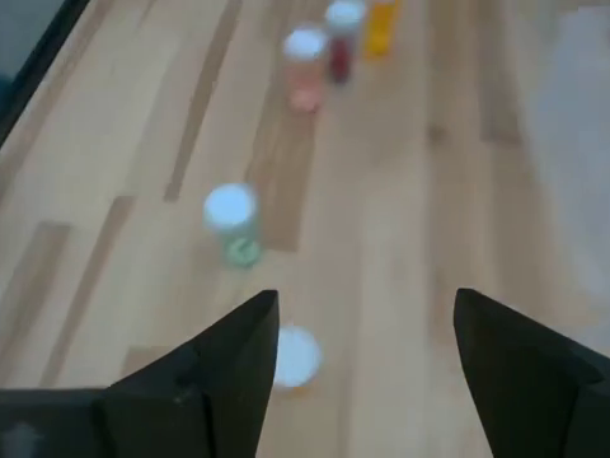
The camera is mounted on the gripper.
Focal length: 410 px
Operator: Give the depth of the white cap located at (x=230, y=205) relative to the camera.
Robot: 220 millimeters.
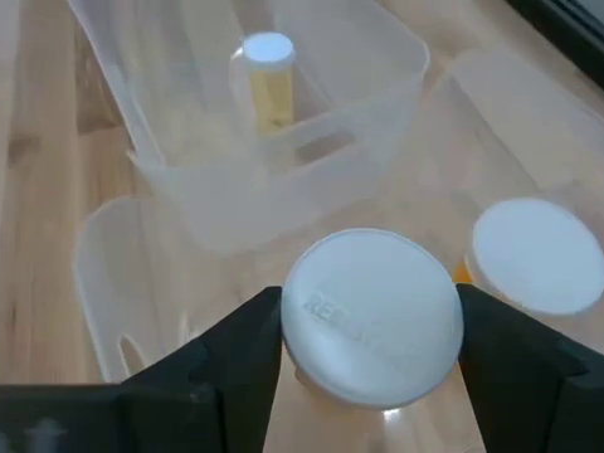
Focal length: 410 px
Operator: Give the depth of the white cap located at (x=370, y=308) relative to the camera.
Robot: 99 millimeters.
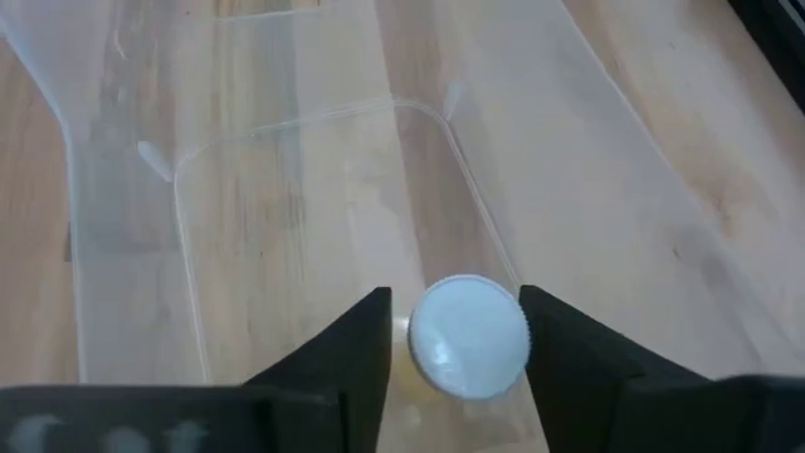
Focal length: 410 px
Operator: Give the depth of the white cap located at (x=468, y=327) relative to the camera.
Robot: 74 millimeters.
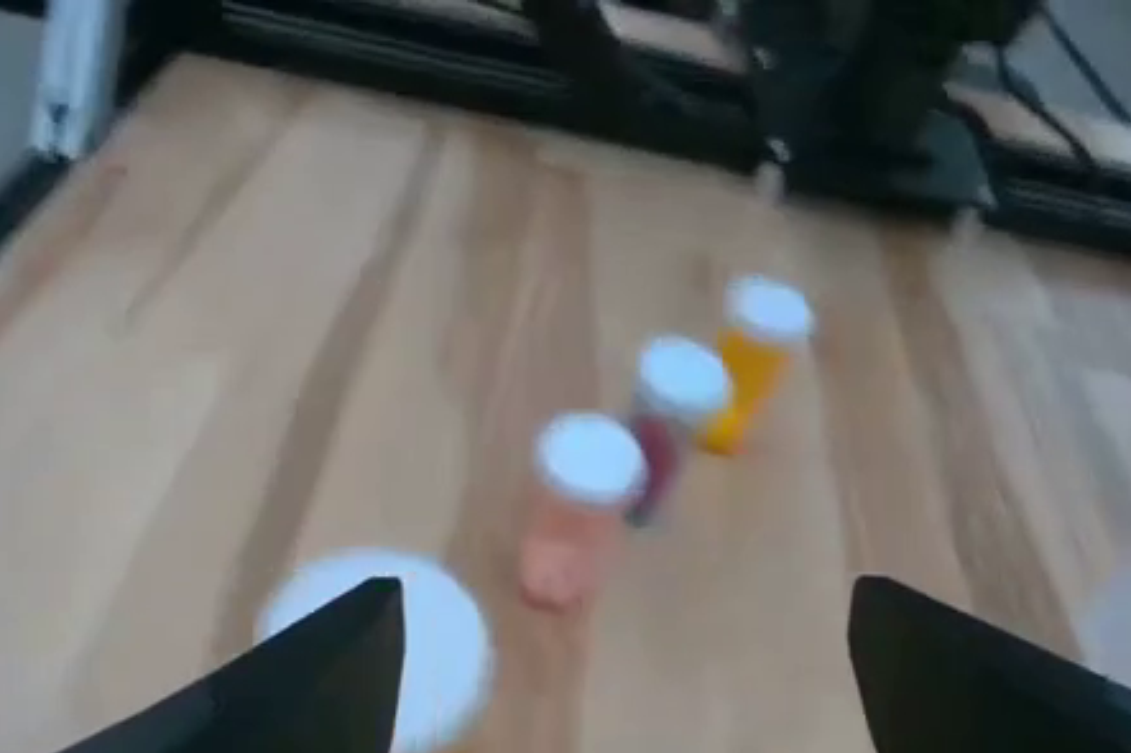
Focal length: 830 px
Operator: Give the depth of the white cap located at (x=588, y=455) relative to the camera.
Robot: 208 millimeters.
